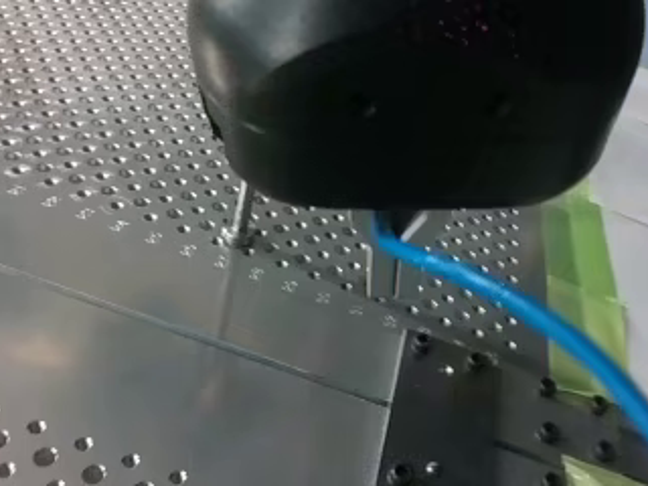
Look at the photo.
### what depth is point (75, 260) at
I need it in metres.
0.321 m

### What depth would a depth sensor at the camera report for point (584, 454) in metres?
0.302 m

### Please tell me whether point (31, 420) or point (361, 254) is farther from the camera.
point (361, 254)

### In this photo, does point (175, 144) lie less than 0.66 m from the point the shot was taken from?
yes

